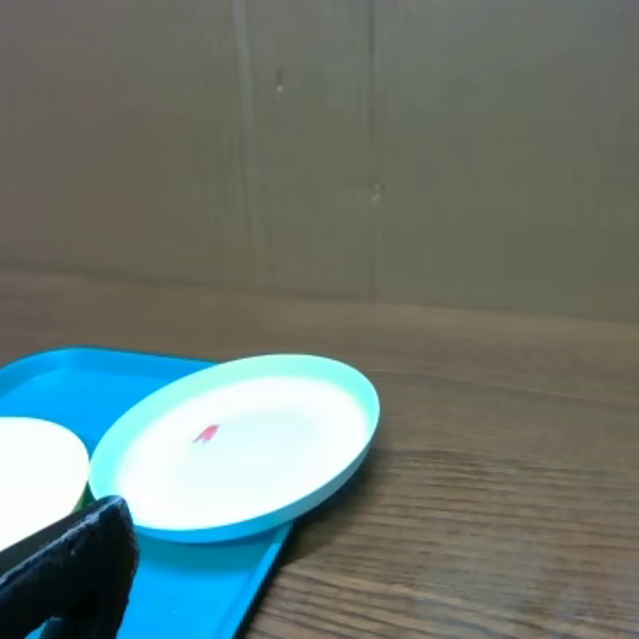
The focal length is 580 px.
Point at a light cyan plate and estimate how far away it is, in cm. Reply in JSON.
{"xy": [238, 446], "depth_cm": 39.8}
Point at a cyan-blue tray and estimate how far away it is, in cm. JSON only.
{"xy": [71, 387], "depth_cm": 48.0}
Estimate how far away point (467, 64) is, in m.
0.545
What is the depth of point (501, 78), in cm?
54.2
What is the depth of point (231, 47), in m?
0.586
